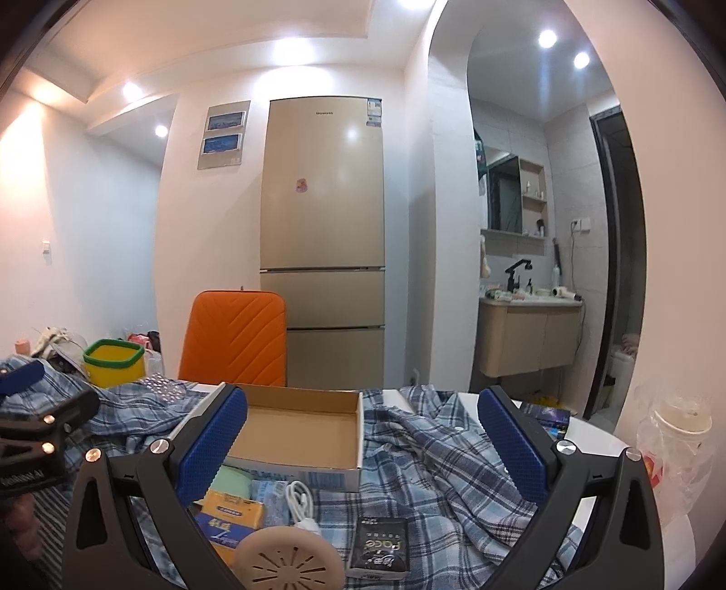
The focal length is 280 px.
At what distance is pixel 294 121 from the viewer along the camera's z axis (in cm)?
99.8

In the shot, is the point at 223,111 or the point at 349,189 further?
the point at 223,111

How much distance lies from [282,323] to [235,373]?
206 mm

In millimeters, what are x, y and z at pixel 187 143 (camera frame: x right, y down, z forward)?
(-1193, -1105, 1374)

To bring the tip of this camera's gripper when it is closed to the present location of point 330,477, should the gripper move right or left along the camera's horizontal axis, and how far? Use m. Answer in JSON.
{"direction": "left", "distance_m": 0.035}

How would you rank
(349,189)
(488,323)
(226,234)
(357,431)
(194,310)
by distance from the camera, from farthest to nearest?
(226,234) → (488,323) → (349,189) → (194,310) → (357,431)

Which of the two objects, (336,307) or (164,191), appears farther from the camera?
(164,191)

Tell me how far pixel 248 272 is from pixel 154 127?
6.910 feet

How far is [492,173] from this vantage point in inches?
61.79

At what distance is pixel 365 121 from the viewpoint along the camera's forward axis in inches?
40.75

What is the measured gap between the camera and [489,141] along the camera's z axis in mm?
1591

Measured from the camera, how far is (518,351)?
4.377 ft

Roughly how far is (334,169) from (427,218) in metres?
0.528

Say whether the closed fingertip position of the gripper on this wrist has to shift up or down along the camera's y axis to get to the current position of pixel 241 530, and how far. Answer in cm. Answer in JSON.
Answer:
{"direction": "down", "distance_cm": 14.7}

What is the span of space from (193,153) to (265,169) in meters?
0.919

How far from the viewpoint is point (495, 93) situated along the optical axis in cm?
142.9

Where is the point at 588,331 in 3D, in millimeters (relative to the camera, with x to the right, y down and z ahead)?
(1517, 166, 1413)

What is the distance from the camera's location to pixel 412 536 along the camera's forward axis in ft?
0.626

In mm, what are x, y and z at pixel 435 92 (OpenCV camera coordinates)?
(378, -1113, 1103)

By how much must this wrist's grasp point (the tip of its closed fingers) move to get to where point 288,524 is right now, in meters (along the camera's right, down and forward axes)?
(-0.068, 0.160, 0.058)

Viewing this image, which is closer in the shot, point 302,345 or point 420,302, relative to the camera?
point 302,345

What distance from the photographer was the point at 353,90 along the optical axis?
145.0 cm

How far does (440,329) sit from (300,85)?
70.10 inches

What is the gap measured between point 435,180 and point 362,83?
1.019m

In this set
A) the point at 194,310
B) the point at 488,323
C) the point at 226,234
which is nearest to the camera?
the point at 194,310

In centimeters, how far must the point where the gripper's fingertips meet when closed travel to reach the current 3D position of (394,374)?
169.3

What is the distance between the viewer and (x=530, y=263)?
1.495m
